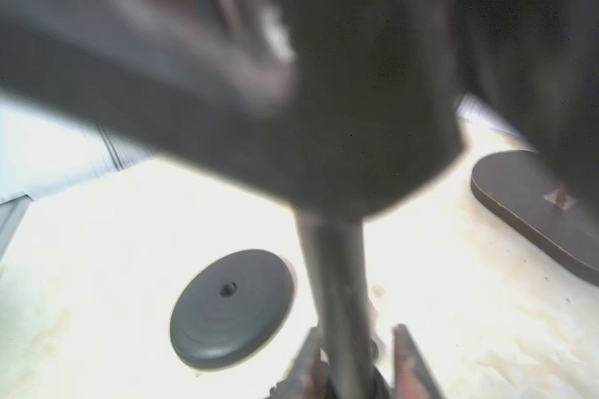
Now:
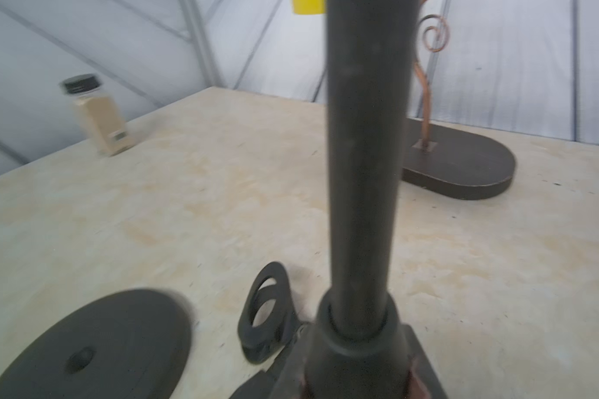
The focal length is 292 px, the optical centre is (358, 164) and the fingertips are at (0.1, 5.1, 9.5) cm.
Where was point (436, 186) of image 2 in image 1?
[555, 254]
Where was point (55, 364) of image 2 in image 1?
[215, 288]
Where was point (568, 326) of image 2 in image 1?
out of view
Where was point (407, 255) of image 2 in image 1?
[492, 320]
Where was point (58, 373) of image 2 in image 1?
[216, 294]
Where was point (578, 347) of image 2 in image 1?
out of view
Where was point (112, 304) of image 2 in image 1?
[250, 257]
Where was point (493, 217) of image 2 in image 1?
out of view
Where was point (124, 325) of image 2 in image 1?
[253, 275]
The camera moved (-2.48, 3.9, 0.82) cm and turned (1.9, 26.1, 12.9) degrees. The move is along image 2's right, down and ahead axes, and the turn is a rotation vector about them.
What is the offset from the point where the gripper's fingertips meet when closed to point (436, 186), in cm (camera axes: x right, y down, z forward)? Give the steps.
In image 1: (555, 254)
Lens distortion: small, but non-square pixels can throw off triangulation
Depth by eye ≈ 32.8 cm
Right of the camera ≈ 8.8 cm
Down from the camera ≈ 2.2 cm
From the fingertips = (right, down, depth) − fingertips = (8.8, 2.2, 32.8) − (0.1, 5.1, 9.5) = (8.7, -2.9, 23.3) cm
Between the fingers? no
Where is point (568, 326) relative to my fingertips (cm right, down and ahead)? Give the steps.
In image 1: out of view, so can't triangulate
Depth by eye ≈ 20.7 cm
Right of the camera ≈ 14.9 cm
Down from the camera ≈ 10.7 cm
From the fingertips = (right, down, depth) − fingertips = (14.9, 10.7, 20.7) − (0.1, 5.1, 9.5) = (14.8, 5.6, 11.2) cm
Between the fingers? no
